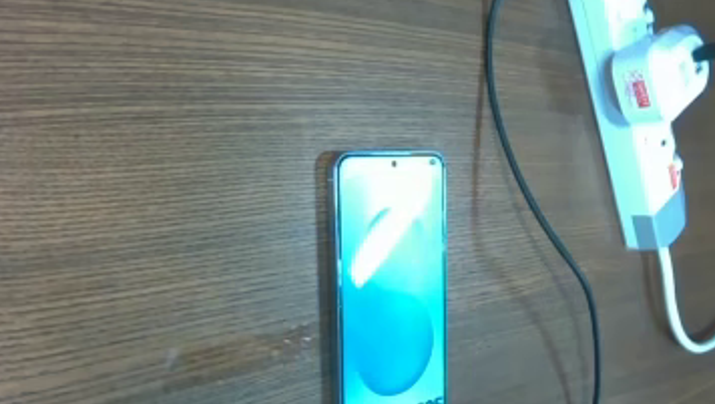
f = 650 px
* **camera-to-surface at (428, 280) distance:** 33.7 centimetres
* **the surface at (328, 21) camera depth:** 30.5 centimetres
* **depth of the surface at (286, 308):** 29.4 centimetres
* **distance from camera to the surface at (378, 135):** 32.5 centimetres
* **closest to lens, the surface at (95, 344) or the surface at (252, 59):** the surface at (95, 344)
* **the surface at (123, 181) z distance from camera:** 24.7 centimetres
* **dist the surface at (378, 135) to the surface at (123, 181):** 12.9 centimetres
